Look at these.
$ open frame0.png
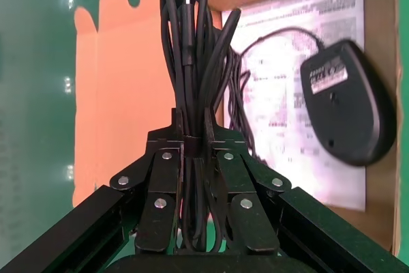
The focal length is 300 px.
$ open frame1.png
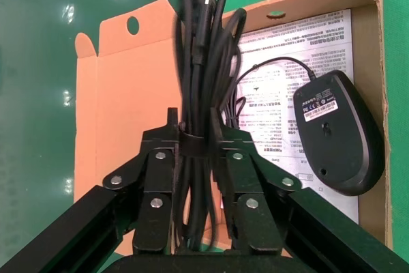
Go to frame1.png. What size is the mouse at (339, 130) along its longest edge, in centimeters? 10.6 cm.
